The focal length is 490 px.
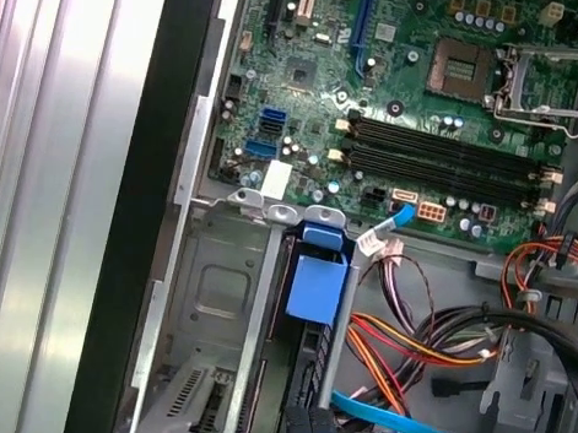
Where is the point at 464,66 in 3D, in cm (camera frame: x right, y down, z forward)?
(12.5, -10.6, 35.1)

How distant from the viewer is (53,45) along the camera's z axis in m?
0.366

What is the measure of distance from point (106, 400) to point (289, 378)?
7.5 cm

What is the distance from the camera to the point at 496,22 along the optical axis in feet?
1.159

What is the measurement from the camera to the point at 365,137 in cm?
34.2

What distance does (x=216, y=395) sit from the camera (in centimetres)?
29.7

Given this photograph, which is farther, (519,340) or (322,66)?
(322,66)

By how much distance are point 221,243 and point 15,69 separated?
0.204 metres

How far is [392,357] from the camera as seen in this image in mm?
327

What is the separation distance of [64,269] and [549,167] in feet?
1.180

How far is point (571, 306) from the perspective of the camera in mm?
297

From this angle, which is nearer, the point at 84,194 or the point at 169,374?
the point at 169,374

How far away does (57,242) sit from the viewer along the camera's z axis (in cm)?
36.1

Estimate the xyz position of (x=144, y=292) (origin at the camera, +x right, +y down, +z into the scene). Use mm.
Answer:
(-57, 30, 187)

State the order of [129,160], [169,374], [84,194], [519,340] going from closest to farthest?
[129,160]
[519,340]
[169,374]
[84,194]

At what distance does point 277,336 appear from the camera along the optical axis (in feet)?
0.681

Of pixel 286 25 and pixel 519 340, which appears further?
pixel 286 25

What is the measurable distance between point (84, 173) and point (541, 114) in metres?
0.332

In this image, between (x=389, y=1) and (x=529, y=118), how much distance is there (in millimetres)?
129

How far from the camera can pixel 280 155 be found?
0.344m

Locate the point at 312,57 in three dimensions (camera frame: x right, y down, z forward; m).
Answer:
(0.016, -0.113, 0.349)

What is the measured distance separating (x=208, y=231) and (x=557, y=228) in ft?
0.813

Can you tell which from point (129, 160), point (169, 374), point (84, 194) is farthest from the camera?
point (84, 194)
